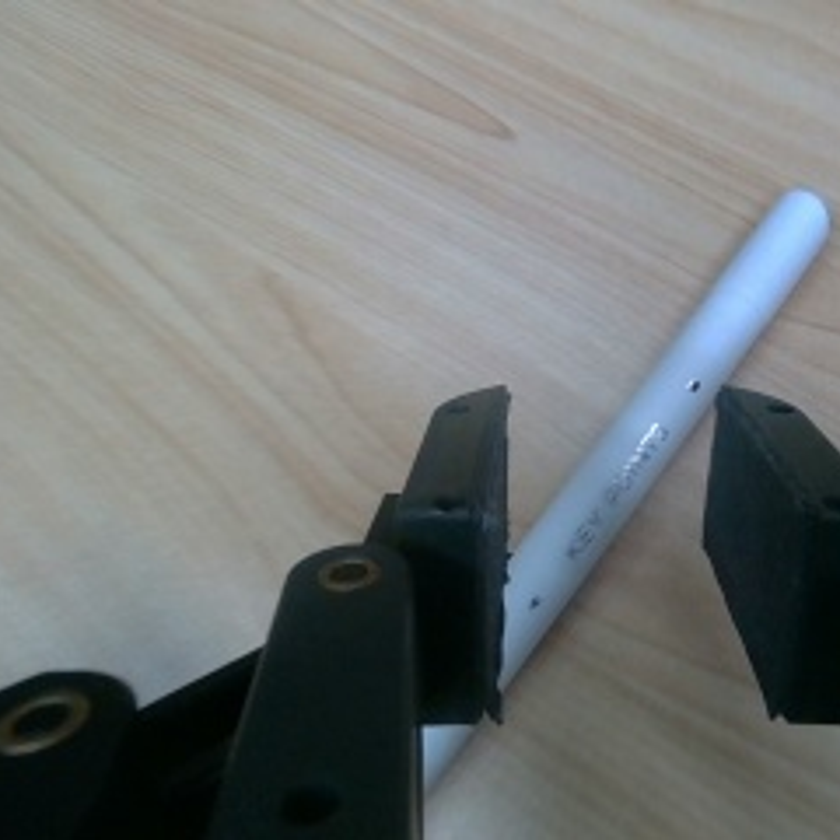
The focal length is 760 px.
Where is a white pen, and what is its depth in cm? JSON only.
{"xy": [610, 481], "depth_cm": 13.3}
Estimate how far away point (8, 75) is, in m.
0.19
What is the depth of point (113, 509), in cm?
15.1
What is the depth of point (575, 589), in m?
0.13
